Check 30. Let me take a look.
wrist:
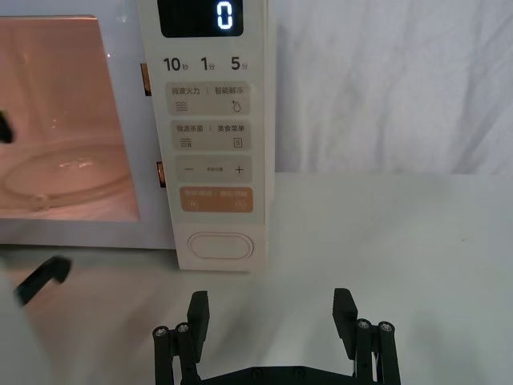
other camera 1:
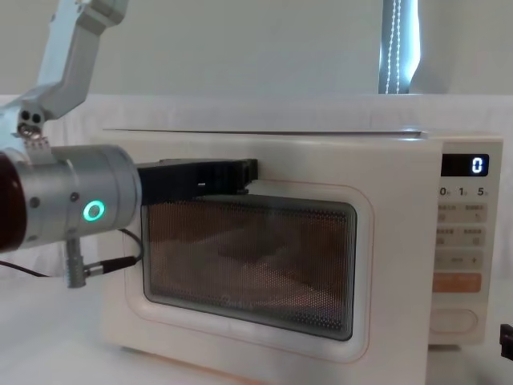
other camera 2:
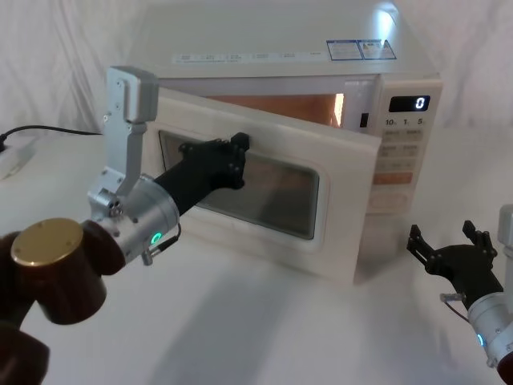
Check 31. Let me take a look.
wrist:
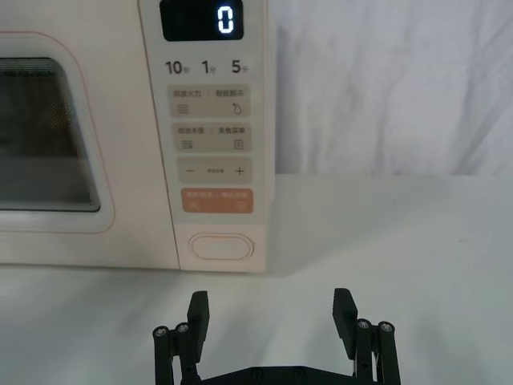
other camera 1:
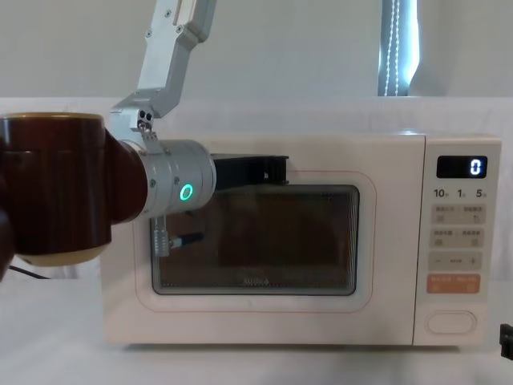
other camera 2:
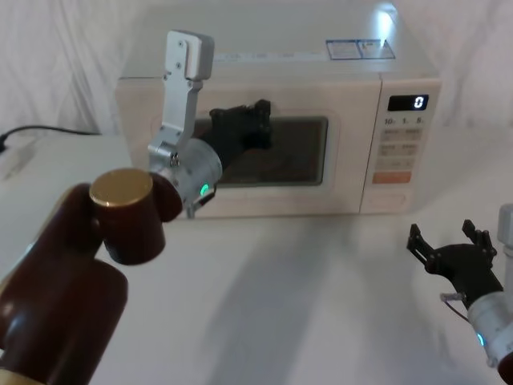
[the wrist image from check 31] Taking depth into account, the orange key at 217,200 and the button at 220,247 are 47mm apart.
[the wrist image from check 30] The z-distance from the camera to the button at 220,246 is 274mm.
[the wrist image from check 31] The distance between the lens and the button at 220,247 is 277mm.
